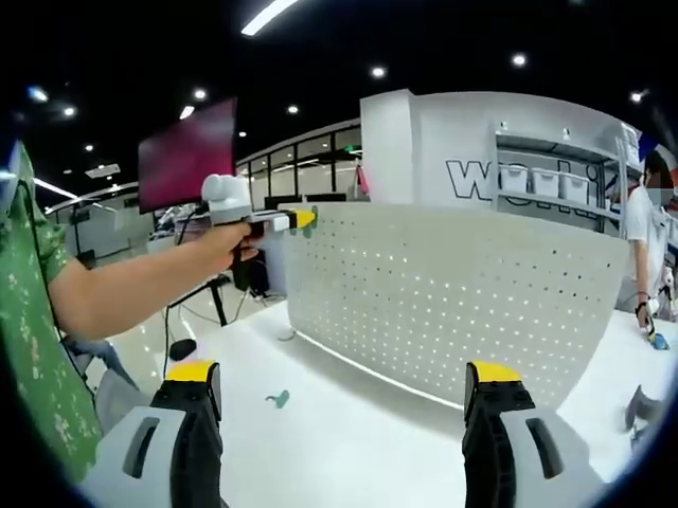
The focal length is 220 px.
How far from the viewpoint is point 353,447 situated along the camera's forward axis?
283mm

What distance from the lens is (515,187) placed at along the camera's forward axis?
4.853ft

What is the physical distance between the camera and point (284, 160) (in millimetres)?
4566

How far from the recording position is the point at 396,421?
13.02 inches

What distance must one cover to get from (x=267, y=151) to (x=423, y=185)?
13.154 feet

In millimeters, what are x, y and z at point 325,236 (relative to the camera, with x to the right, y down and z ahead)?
(-35, -52, 456)

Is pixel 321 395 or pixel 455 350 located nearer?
pixel 455 350

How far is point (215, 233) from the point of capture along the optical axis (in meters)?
0.291

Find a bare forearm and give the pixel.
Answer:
(127, 288)

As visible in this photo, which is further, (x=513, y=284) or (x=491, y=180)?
(x=491, y=180)

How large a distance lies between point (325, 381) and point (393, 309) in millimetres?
230

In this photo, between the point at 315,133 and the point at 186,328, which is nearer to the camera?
the point at 186,328

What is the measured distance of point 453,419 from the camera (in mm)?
310

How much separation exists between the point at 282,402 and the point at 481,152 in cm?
281.4

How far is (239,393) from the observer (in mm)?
392

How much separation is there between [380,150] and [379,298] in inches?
102.10

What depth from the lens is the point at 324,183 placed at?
13.475 ft

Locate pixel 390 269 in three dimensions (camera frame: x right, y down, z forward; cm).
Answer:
(8.1, 1.2, 37.4)
